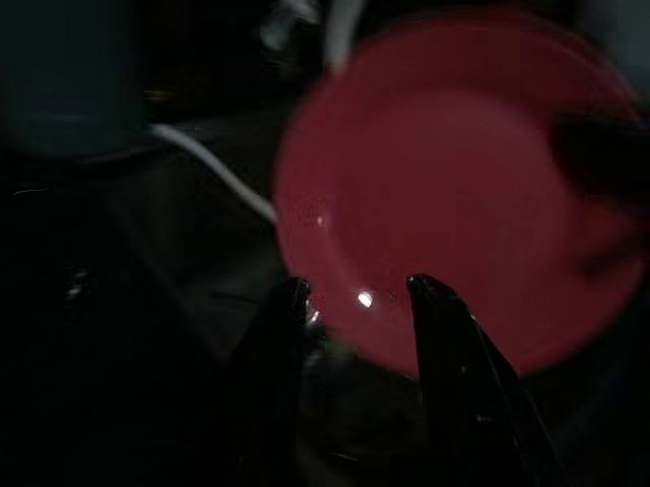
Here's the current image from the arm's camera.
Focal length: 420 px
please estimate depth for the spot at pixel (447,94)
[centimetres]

22.3

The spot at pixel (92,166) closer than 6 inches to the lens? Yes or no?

No.

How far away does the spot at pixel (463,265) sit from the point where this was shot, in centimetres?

21.4

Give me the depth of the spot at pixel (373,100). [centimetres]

24.1

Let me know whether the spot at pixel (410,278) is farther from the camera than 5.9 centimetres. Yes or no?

Yes.

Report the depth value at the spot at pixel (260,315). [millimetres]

91

